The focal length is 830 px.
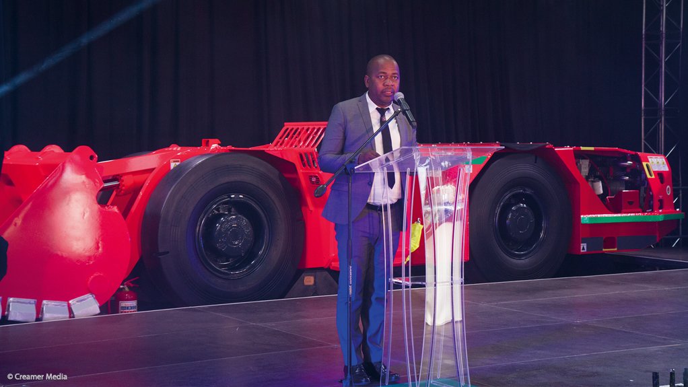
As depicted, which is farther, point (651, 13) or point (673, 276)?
point (651, 13)

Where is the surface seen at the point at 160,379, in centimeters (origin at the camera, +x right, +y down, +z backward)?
(-91, 92, -412)

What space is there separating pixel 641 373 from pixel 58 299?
3737 mm

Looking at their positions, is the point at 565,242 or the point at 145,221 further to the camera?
the point at 565,242

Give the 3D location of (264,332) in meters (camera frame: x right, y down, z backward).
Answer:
(-0.51, 0.89, -5.33)

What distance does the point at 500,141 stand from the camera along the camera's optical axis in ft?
34.8

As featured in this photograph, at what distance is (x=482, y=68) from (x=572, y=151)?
286 cm

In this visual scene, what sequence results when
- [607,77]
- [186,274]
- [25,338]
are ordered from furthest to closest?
[607,77] → [186,274] → [25,338]

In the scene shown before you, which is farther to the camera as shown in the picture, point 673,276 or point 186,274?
point 673,276

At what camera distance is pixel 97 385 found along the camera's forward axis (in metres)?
3.99

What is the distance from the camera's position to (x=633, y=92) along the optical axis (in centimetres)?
1210

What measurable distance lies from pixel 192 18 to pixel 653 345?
5.38 meters

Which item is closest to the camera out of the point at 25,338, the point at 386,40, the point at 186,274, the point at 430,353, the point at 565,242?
the point at 430,353

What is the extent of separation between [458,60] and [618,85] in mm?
3020

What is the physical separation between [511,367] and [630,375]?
1.94ft

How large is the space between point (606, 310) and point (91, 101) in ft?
15.9

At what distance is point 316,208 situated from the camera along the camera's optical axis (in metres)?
6.76

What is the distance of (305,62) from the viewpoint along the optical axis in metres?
8.99

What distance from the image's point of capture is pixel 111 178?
246 inches

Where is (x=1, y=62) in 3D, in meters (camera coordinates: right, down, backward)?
(-1.03, -0.39, -2.49)

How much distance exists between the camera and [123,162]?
620cm

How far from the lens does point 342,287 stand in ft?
13.1

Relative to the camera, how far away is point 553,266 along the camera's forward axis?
798cm
